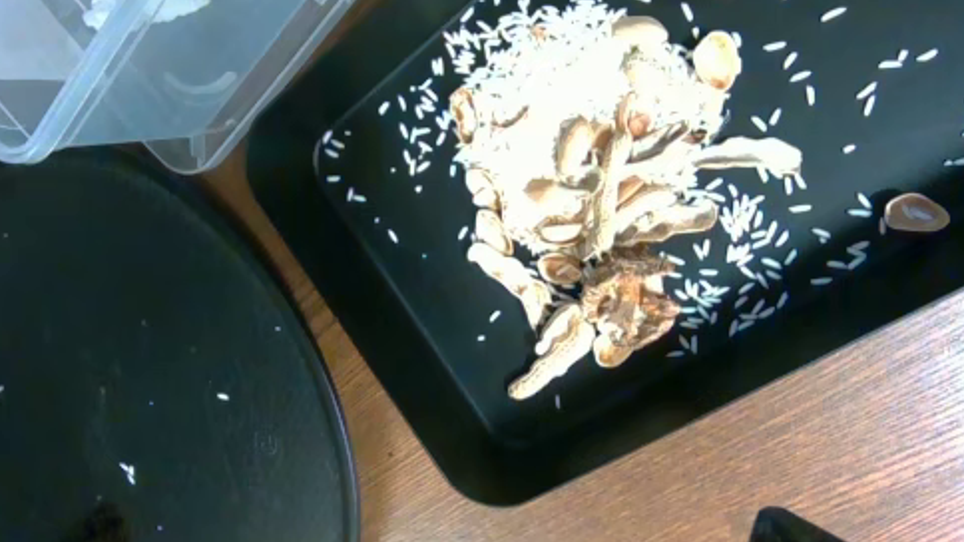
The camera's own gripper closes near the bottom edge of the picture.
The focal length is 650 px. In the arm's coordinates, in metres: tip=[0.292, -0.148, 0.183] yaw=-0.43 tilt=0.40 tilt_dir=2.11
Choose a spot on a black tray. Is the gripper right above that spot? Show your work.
Black tray: at (411, 295)
Spot straight below the gripper: (578, 309)
Offset right in the image ≈ -0.078 m
Offset up in the image ≈ -0.004 m
Image right, in the arm's axes = (cos(yaw), sin(yaw)) = (cos(-0.43), sin(-0.43)) = (0.909, -0.417)
Image up, in the arm's axes = (-sin(yaw), cos(yaw)) = (0.417, 0.909)
Move = offset right * image right + offset up * image up = -0.078 * (0.909, -0.417) + (-0.004) * (0.417, 0.909) = (-0.073, 0.029) m
Target = tip + move = (0.292, -0.148) + (-0.073, 0.029) = (0.219, -0.119) m
Distance to move = sqrt((-0.073)^2 + 0.029^2) = 0.079 m
Lined up (within 0.02 m)? 0.079 >= 0.02, so no
